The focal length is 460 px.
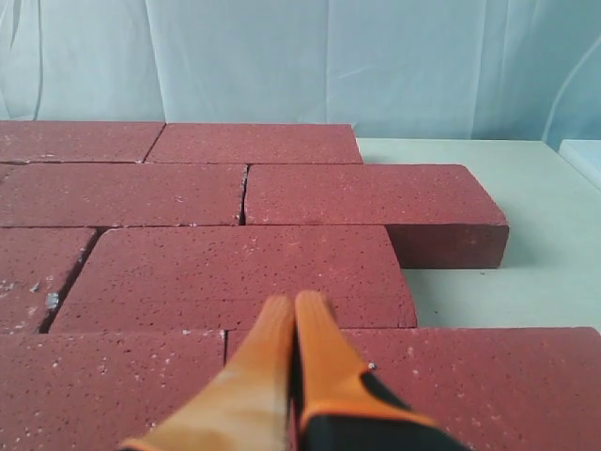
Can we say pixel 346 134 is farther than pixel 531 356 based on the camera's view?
Yes

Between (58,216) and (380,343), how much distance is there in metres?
0.292

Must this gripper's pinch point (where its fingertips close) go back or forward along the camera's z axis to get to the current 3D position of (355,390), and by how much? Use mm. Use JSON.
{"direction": "back", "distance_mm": 46}

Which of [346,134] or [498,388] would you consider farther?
[346,134]

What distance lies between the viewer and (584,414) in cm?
24.9

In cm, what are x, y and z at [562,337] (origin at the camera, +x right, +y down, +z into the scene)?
(16.8, 8.4, 29.8)

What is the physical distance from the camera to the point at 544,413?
0.249 m

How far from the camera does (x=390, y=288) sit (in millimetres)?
329

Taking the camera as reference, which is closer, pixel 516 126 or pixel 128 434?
pixel 128 434

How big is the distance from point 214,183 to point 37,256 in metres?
0.166

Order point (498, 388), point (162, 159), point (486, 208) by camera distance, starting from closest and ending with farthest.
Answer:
point (498, 388), point (486, 208), point (162, 159)

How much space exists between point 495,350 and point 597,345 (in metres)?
0.068

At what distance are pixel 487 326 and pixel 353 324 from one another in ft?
0.447

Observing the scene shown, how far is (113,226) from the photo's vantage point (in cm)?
39.0

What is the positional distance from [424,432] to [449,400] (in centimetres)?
21.5

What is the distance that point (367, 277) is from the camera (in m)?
0.339

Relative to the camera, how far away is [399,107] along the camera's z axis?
2.311 ft

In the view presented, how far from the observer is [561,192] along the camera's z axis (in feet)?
1.834

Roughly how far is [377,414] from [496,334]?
0.261 meters

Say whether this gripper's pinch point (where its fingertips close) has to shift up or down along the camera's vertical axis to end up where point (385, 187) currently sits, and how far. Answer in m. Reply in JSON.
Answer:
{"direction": "up", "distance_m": 0.050}

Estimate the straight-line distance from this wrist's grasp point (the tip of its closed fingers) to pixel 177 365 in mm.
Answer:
172

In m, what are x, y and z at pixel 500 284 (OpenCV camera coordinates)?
(0.179, 0.069, 0.415)

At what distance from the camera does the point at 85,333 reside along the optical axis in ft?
0.943

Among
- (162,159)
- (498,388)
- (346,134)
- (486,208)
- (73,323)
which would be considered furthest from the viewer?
(346,134)

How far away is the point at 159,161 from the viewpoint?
19.57 inches

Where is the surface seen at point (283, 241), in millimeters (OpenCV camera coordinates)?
(-13, 29, 375)

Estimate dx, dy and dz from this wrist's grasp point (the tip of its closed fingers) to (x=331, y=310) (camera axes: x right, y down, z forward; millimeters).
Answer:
(22, 38, 189)
